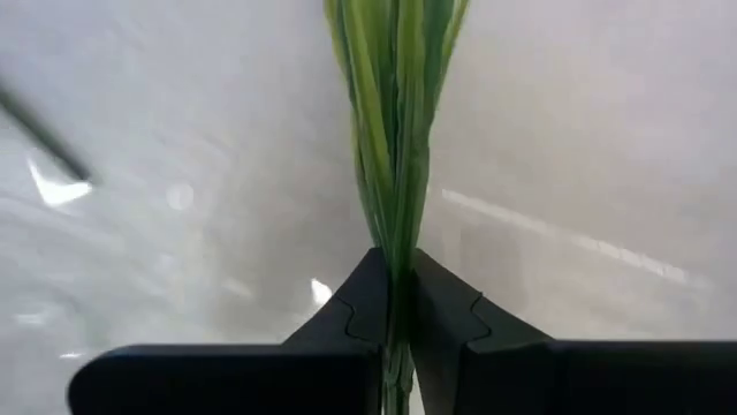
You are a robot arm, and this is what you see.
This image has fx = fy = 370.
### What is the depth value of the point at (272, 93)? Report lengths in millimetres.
164 mm

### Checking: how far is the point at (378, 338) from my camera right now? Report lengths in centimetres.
6.0 cm

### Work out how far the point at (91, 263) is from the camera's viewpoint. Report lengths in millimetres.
165 mm

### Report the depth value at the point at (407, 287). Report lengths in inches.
3.9 in

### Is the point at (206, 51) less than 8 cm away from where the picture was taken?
nope

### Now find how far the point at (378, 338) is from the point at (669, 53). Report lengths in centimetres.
18.4 cm

